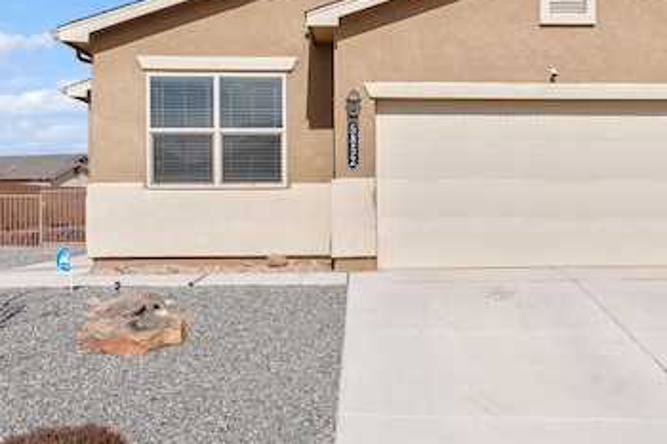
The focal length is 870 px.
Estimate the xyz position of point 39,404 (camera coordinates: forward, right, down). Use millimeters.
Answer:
(7398, -2392, 1495)

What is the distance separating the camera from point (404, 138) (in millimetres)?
12766

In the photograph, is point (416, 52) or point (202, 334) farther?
point (416, 52)

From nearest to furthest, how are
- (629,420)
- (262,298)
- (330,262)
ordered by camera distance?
(629,420), (262,298), (330,262)

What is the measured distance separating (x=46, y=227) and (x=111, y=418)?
21.9 m

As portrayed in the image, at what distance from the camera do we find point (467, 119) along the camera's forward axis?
12736mm

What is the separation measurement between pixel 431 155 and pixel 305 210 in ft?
7.53

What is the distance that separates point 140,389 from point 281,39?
7.68 metres

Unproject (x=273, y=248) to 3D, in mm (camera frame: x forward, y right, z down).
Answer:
(13864, -934, 419)

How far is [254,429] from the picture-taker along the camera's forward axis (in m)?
6.76

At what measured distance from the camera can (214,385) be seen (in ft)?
25.4

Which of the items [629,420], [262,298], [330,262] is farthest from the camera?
[330,262]

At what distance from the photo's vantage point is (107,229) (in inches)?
550

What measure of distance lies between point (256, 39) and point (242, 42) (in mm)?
218

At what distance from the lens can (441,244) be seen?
12.8 m

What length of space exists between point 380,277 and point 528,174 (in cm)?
274

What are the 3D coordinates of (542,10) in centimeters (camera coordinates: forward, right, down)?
(1256, 308, -314)

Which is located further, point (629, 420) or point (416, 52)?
point (416, 52)

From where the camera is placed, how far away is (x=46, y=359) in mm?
8583

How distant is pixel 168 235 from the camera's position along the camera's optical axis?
45.7ft

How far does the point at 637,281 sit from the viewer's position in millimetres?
11388

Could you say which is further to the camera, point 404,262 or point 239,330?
point 404,262

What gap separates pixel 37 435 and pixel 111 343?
2.25 meters
